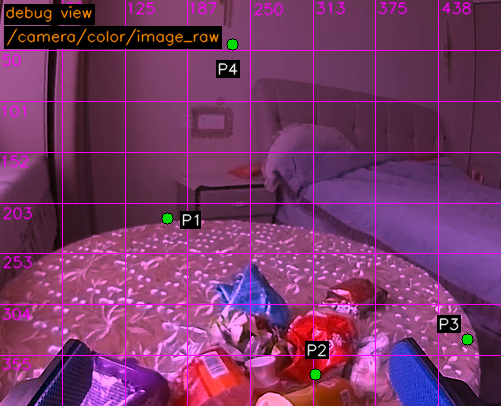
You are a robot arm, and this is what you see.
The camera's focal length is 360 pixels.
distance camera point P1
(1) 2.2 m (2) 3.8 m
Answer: (1)
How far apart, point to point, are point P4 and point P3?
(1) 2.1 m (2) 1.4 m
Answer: (1)
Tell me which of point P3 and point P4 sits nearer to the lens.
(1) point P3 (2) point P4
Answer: (1)
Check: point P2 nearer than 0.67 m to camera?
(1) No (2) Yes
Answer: (2)
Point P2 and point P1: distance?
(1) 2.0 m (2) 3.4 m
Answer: (1)
